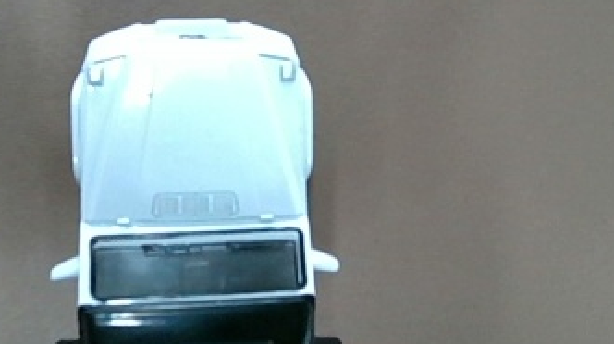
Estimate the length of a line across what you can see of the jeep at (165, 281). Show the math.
Real size ≈ 4.3 cm
Edge pixels: (78, 281), (313, 281)
Apparent size = 313 - 78 = 235 px
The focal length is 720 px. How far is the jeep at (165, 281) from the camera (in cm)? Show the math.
Distance from the camera = focal length * real size / apparent size = 720 * 4.3 / 235 = 13.2 cm
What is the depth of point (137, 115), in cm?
13.6
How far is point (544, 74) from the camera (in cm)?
19.1
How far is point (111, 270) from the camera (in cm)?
13.0
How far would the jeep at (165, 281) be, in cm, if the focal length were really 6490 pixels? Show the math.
Distance from the camera = focal length * real size / apparent size = 6490 * 4.3 / 235 = 118.8 cm
